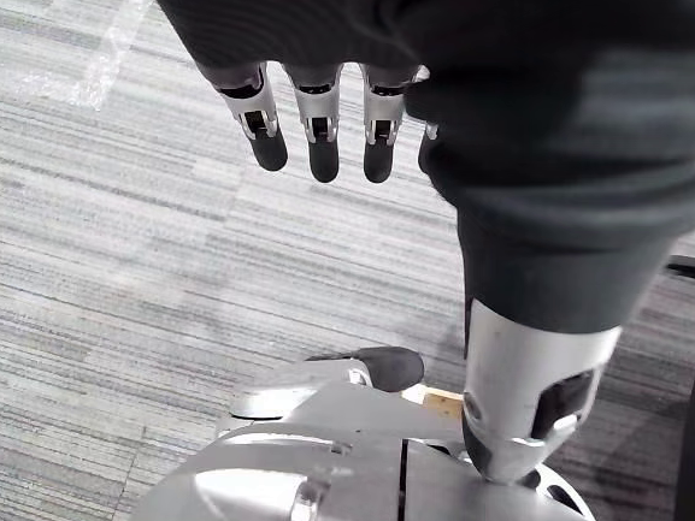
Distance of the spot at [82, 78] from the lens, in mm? Close to 720mm.
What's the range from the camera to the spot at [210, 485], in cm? Estimated at 11.1cm.
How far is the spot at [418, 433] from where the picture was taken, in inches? That's 6.3in.
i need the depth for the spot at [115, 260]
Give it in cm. It's roughly 62.5cm from the lens.
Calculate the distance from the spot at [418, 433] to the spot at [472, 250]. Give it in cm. Best guess: 12.3cm.
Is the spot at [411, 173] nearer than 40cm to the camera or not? nope
